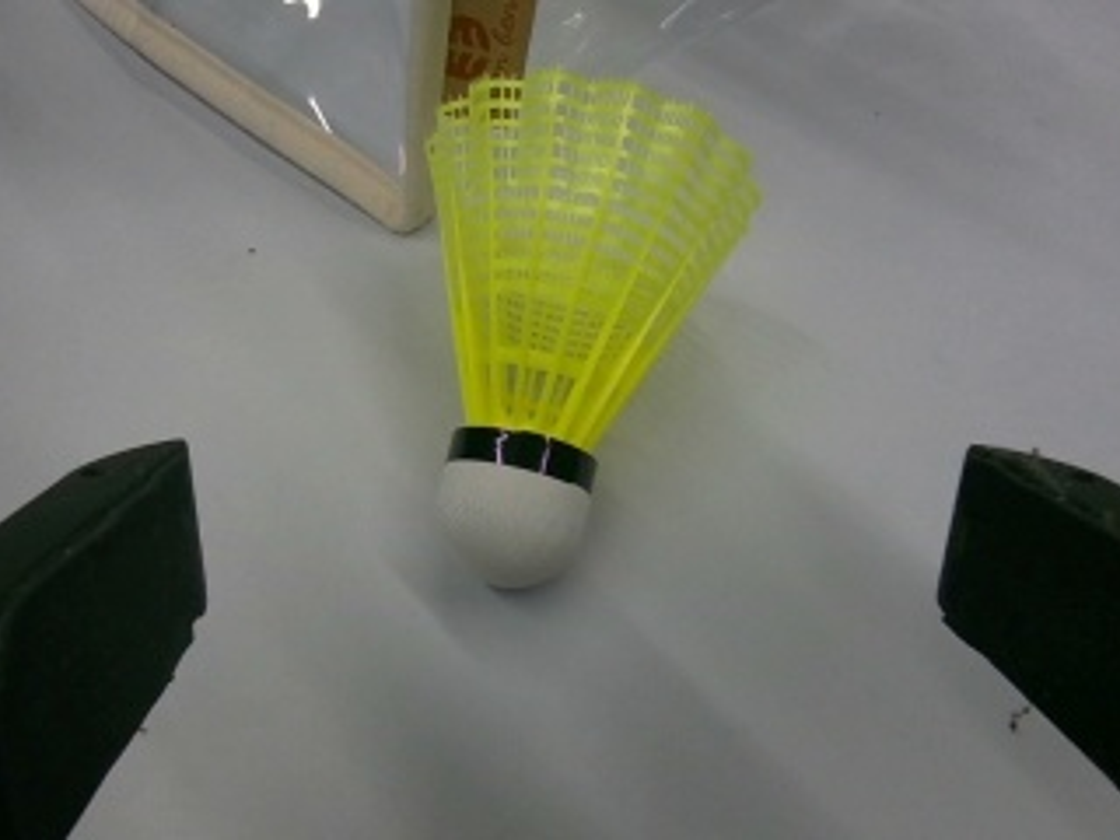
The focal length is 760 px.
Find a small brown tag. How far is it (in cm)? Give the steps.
Location: (491, 43)
Opposite edges: (449, 50), (526, 50)
Apparent size = 526 - 449 = 77 px
True size ≈ 1.6 cm
Distance from the camera = focal length * true size / apparent size = 760 * 1.6 / 77 = 15.8 cm
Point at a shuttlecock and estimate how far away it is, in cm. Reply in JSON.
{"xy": [558, 351], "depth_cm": 12.5}
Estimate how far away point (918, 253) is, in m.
0.18
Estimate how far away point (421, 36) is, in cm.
15.2
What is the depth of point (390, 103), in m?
0.20
